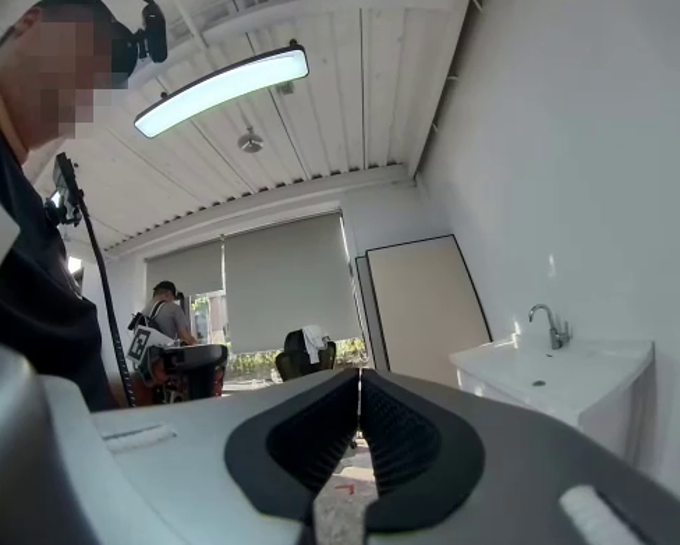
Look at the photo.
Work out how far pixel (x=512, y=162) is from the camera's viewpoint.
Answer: I'd estimate 36.2 in.
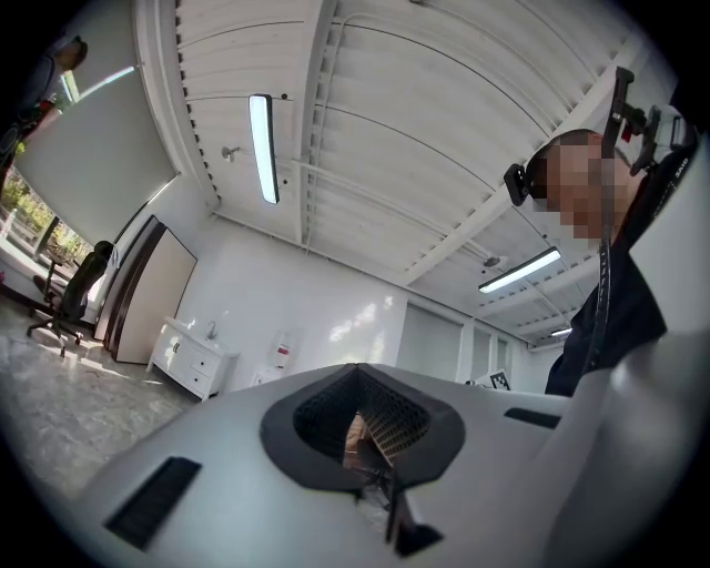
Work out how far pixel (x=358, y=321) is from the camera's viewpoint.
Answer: I'd estimate 105.7 in.
